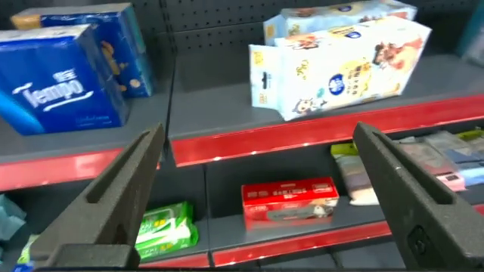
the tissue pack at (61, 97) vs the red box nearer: tissue pack
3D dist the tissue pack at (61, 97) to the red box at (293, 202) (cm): 50.0
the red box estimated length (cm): 22.9
